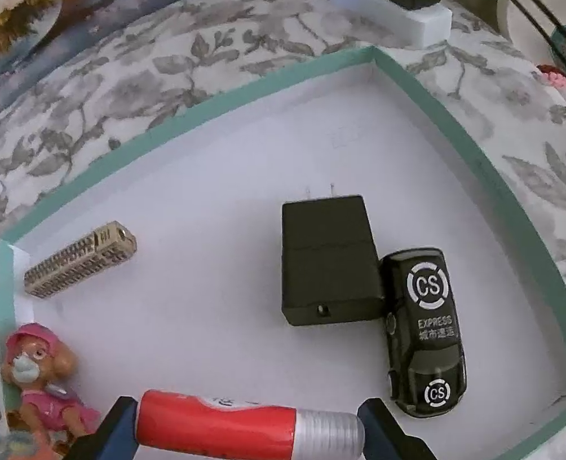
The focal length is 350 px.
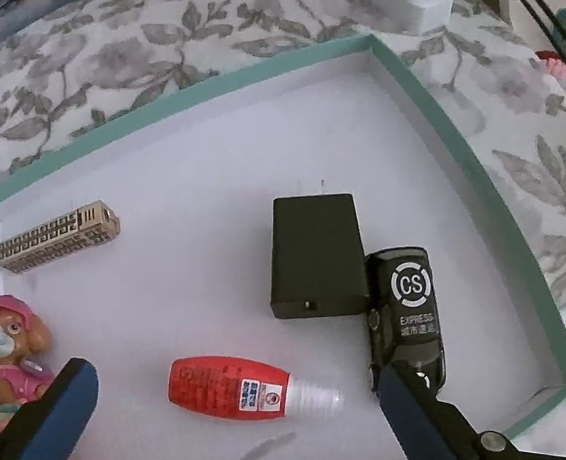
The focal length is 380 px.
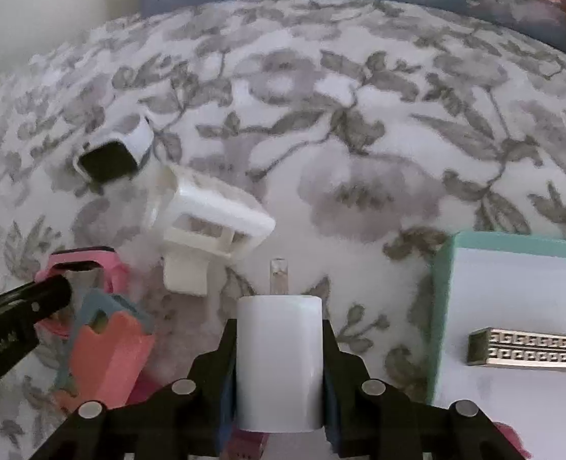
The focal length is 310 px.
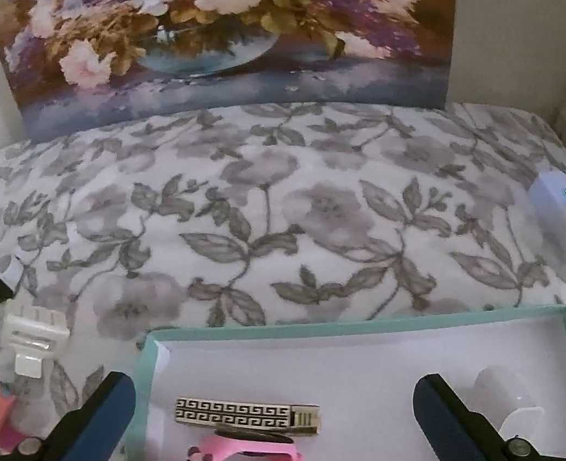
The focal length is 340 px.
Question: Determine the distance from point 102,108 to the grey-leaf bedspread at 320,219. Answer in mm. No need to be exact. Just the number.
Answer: 333

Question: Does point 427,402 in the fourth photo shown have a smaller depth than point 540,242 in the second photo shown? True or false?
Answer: true

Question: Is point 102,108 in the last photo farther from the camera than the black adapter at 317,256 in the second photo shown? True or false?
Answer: true

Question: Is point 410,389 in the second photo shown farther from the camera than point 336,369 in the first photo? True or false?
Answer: false

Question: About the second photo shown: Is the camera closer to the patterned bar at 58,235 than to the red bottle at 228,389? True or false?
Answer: false

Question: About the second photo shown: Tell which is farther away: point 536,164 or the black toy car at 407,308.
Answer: point 536,164

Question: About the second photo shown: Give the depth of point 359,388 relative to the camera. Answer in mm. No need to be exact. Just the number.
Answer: 161

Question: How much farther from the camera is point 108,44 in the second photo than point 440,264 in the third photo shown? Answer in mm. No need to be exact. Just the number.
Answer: 160

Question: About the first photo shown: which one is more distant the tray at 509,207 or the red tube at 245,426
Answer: tray

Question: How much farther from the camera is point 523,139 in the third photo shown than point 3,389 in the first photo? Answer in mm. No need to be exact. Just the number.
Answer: 25

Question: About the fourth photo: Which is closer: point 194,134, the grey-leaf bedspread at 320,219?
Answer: grey-leaf bedspread at 320,219

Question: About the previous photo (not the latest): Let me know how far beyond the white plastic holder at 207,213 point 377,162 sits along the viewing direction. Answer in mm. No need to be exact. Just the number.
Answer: 47

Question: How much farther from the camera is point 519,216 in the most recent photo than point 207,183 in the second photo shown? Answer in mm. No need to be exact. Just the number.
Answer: 46

